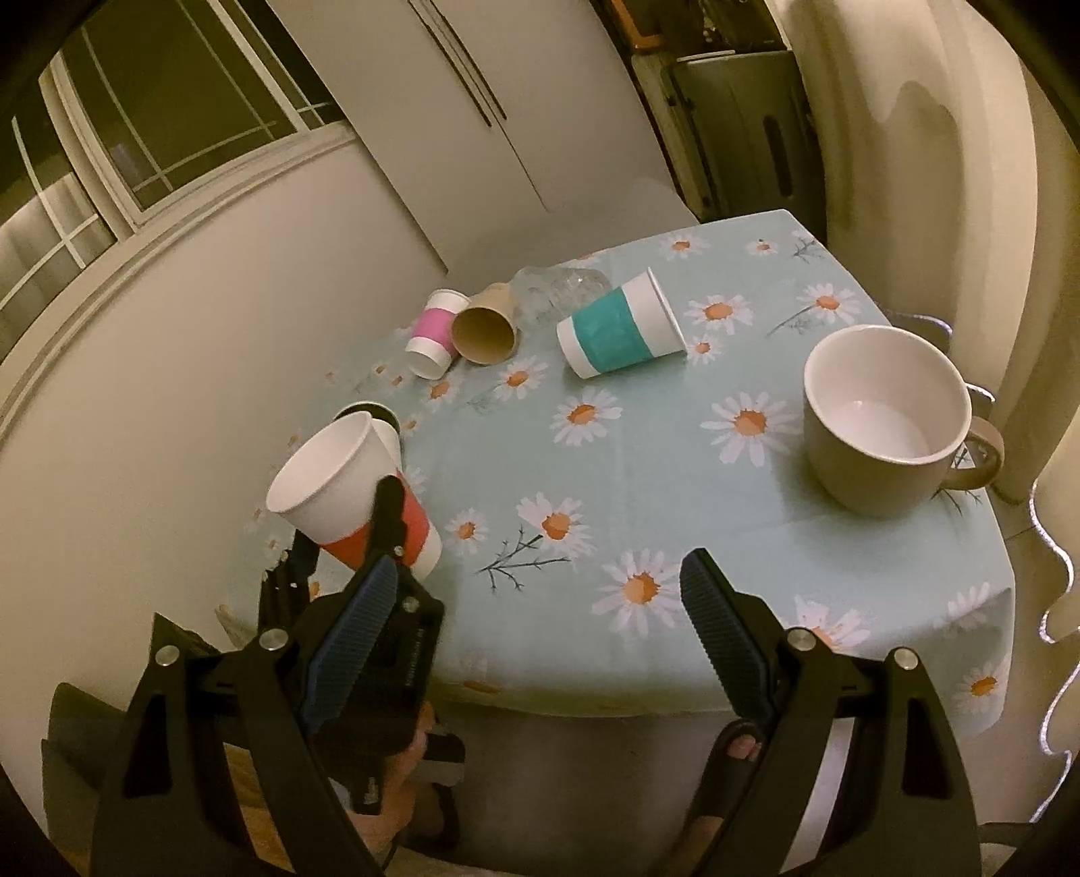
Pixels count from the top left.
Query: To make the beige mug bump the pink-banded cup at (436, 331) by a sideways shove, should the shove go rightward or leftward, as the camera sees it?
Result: leftward
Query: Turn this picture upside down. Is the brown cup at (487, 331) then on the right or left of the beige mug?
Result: right
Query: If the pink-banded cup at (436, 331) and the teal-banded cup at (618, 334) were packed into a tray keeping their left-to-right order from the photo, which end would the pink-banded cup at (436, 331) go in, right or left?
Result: left
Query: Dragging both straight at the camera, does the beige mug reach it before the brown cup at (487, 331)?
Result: yes
